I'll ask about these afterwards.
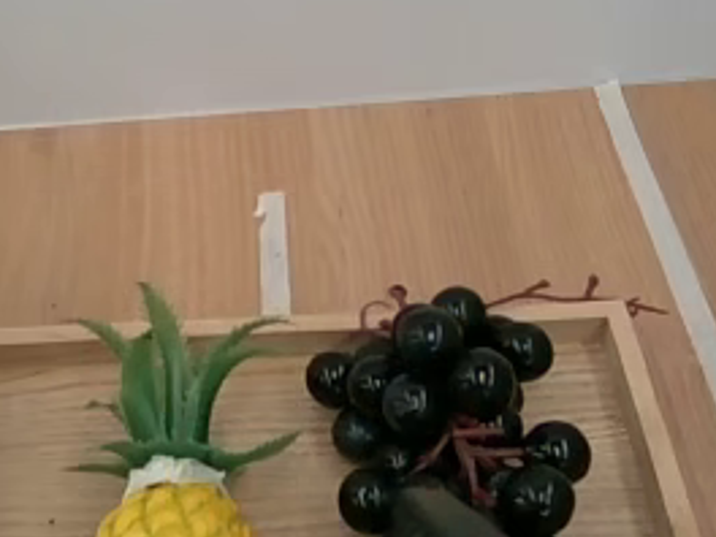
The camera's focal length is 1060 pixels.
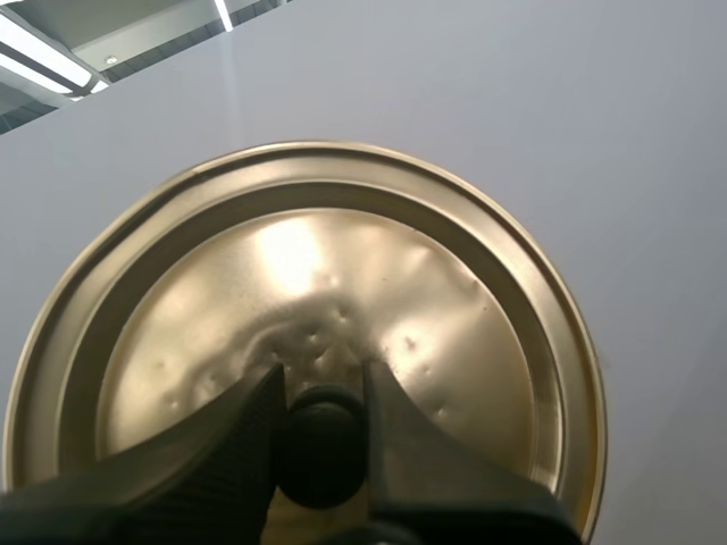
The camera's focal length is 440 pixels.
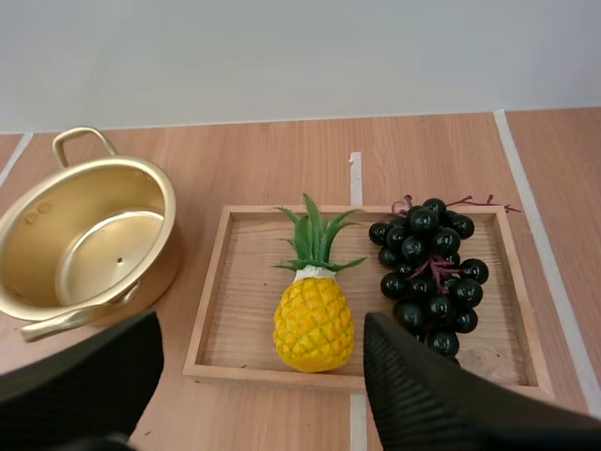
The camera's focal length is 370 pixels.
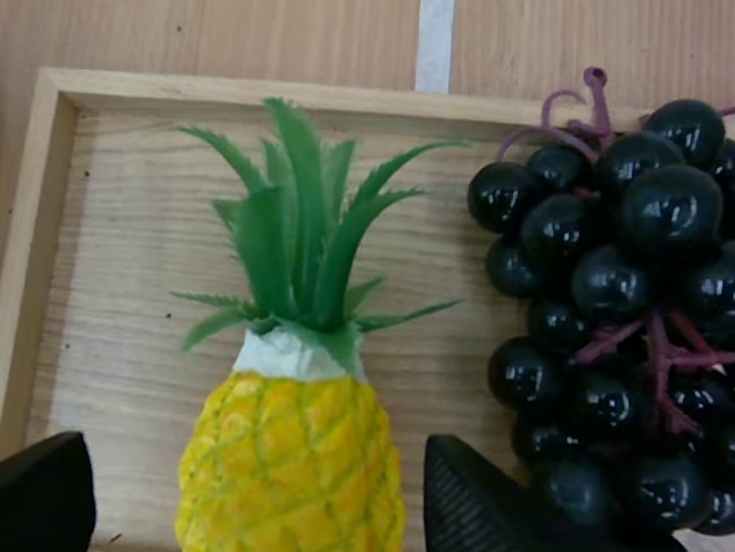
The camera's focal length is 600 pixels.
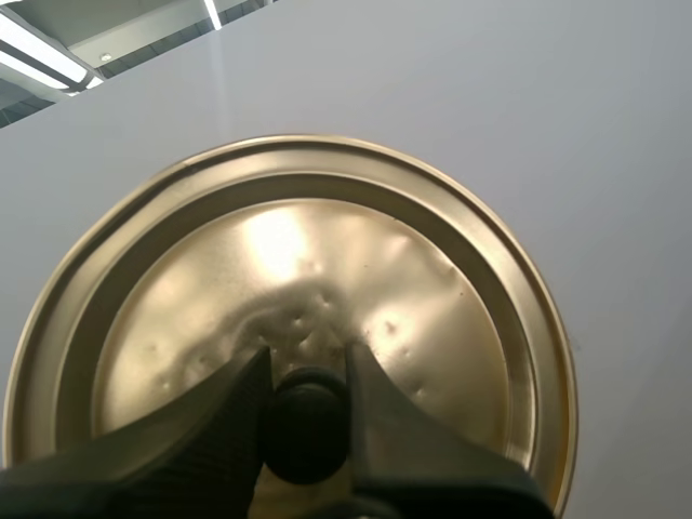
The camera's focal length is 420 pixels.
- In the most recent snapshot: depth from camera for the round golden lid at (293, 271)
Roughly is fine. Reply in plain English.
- The distance between the camera and the round golden lid at (293, 271) comes out to 139 millimeters.
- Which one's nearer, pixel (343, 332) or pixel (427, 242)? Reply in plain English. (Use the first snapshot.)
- Of pixel (343, 332) and pixel (427, 242), the lower depth value goes to pixel (343, 332).
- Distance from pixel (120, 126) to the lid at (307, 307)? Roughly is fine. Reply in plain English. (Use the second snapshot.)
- The segment joining the lid at (307, 307) and pixel (120, 126) has a length of 320 millimeters.
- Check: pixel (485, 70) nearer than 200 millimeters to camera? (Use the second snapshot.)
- Nope
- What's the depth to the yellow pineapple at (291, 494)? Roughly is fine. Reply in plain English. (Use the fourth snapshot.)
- From the lens, the yellow pineapple at (291, 494) is about 128 millimeters away.
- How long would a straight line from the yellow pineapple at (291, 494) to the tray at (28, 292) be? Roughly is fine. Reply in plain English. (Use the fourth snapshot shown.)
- Measured in 3D, the distance from the yellow pineapple at (291, 494) to the tray at (28, 292) is 114 millimeters.
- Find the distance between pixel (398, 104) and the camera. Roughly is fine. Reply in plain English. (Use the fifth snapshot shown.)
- Pixel (398, 104) is at a depth of 369 millimeters.
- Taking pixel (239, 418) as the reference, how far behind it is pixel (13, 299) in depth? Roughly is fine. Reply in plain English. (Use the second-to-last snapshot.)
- Along the depth axis, pixel (13, 299) lies beyond pixel (239, 418) by 41 millimeters.
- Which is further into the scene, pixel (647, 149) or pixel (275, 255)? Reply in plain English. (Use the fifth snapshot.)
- Of the pair pixel (647, 149) and pixel (275, 255), the one farther out is pixel (647, 149).
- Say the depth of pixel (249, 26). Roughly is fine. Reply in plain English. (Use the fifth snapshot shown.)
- The depth of pixel (249, 26) is 352 millimeters.
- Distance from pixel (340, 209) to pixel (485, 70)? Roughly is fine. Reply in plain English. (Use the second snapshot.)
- The direct distance between pixel (485, 70) and pixel (340, 209) works out to 282 millimeters.
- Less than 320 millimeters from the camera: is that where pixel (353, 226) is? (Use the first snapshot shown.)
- Nope
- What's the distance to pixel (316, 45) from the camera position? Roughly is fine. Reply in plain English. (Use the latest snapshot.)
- Pixel (316, 45) lies at roughly 357 millimeters from the camera.
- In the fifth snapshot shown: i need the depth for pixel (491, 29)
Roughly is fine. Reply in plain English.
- The camera is separated from pixel (491, 29) by 359 millimeters.
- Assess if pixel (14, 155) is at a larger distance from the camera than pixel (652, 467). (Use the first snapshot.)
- Yep
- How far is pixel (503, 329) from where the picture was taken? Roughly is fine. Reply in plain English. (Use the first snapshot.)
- Relative to the camera, pixel (503, 329) sits at a depth of 364 millimeters.
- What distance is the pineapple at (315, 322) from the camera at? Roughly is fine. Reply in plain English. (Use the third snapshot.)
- Measured from the camera, the pineapple at (315, 322) is 242 millimeters away.
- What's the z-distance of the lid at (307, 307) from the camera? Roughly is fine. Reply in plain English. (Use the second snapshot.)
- From where the picture was taken, the lid at (307, 307) is about 138 millimeters away.
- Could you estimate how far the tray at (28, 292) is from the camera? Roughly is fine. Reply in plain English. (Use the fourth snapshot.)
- The z-distance from the camera to the tray at (28, 292) is 181 millimeters.
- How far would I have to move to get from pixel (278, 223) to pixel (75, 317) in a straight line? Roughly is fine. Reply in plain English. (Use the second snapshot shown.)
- A straight line from pixel (278, 223) to pixel (75, 317) would be 65 millimeters long.
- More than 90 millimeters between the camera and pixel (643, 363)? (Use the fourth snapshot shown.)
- Yep
